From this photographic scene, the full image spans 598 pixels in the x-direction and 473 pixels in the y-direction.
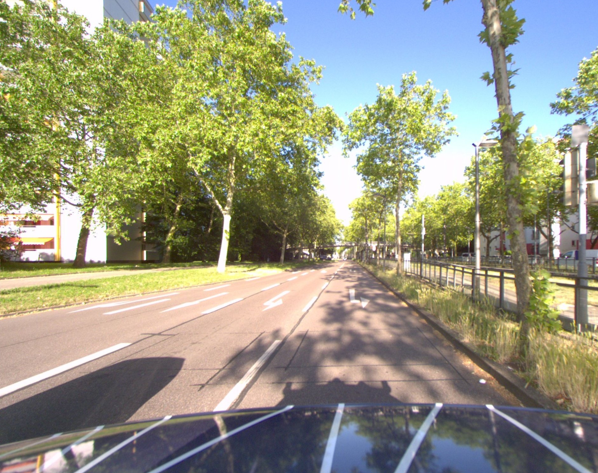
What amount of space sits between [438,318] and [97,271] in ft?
74.1

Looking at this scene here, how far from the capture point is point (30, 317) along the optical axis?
33.2 feet

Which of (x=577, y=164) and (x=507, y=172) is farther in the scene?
(x=577, y=164)

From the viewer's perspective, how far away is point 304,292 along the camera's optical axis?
13571mm

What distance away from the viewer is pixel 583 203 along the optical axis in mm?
4718

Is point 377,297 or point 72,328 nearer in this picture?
point 72,328

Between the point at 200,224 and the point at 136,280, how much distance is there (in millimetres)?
25510

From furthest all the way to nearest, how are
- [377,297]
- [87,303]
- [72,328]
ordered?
[87,303]
[377,297]
[72,328]

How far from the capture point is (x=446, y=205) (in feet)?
125

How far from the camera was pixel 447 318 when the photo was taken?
6099 millimetres

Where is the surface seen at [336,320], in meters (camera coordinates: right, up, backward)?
(1.02, -2.21, -7.42)

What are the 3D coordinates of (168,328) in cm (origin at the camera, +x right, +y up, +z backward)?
(-327, -237, -782)

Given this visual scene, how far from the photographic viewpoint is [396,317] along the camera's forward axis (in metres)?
7.27

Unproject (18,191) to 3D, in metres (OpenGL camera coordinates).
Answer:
(-13.08, 2.00, -16.13)

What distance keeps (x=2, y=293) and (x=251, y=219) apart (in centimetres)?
4265

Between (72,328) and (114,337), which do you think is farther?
(72,328)

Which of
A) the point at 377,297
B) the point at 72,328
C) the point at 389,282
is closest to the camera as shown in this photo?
the point at 72,328

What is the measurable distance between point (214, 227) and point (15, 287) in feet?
92.2

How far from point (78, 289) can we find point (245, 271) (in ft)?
50.4

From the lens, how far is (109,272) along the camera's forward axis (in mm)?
22305

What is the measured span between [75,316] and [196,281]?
8.69 m

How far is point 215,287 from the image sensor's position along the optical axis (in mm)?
17824

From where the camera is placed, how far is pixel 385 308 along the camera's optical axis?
8634 mm
